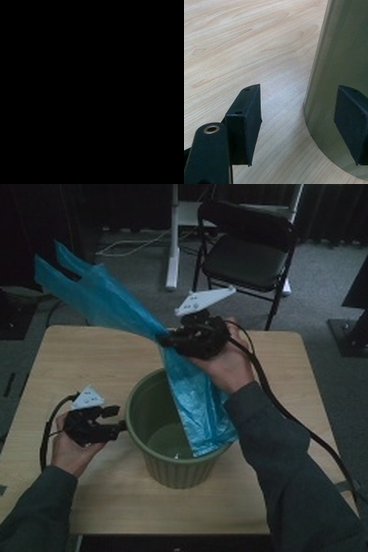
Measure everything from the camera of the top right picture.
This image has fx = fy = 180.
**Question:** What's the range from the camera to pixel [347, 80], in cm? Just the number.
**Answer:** 10.9

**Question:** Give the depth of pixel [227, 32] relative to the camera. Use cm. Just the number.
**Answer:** 30.2

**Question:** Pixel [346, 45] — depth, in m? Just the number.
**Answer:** 0.096

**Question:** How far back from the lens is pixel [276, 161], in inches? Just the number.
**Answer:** 7.2

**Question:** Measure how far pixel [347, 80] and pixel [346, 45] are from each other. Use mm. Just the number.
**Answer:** 23

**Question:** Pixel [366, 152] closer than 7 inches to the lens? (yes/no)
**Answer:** Yes

